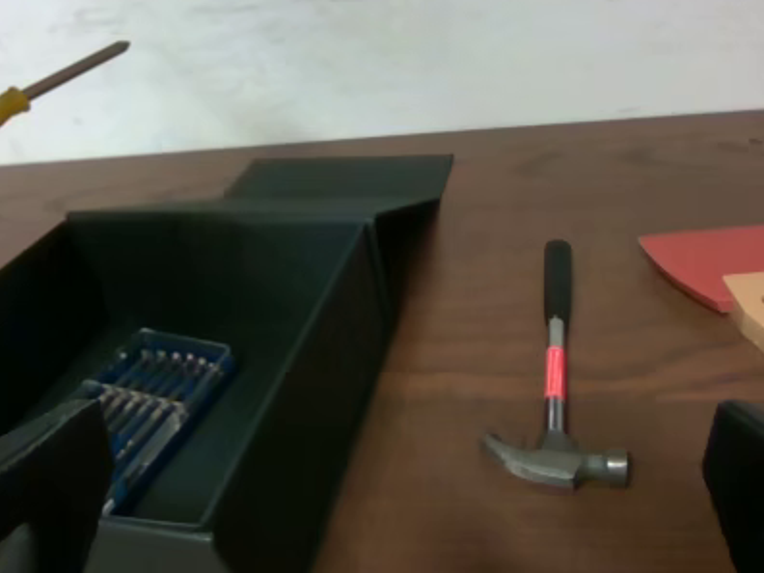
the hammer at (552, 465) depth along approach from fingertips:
13 cm
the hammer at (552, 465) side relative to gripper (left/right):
right
